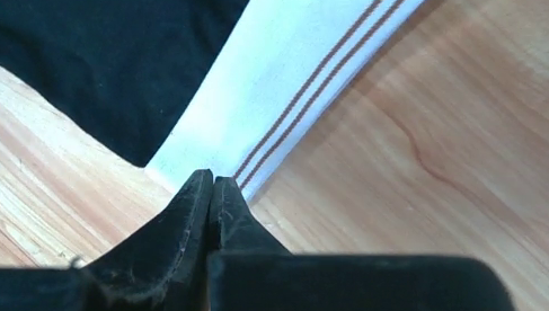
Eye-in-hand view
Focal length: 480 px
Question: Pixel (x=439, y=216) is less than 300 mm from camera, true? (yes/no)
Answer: Yes

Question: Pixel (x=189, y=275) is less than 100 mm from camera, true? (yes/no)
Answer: Yes

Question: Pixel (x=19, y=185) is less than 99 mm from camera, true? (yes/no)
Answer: No

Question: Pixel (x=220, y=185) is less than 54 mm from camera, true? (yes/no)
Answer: No

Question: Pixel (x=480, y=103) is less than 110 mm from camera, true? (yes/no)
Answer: No

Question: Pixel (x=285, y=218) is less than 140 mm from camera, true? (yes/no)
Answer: No

